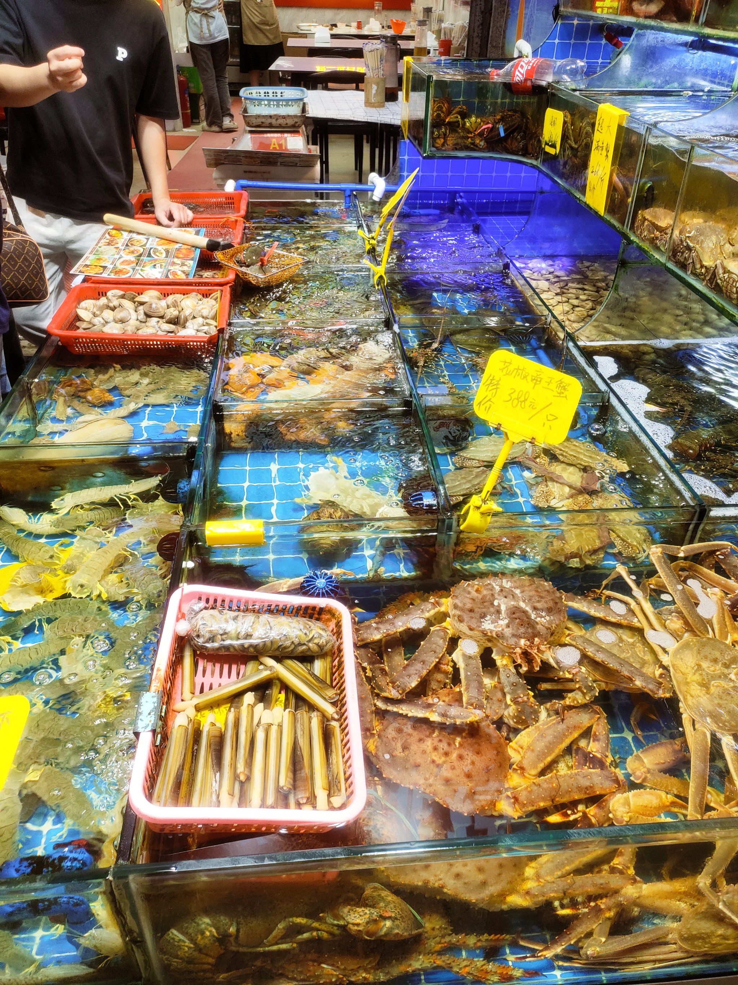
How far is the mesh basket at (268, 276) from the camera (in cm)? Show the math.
Edges: (215, 254), (297, 271)
Real size ≈ 23.4 cm
Size in the image = sqrt((297 - 215)^2 + (271 - 254)^2) = 84 px
Focal length ≈ 650 px
Depth = focal length * real size / size in the image = 650 * 23.4 / 84 = 181.1 cm
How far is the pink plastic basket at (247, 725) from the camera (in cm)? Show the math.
Edges: (247, 590), (247, 831)
Real size ≈ 29.2 cm
Size in the image = 831 - 590 = 241 px
Depth = focal length * real size / size in the image = 650 * 29.2 / 241 = 78.8 cm
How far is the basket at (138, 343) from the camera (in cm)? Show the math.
Edges: (51, 318), (227, 321)
Real size ≈ 43.4 cm
Size in the image = sqrt((227 - 51)^2 + (321 - 318)^2) = 176 px
Depth = focal length * real size / size in the image = 650 * 43.4 / 176 = 160.3 cm
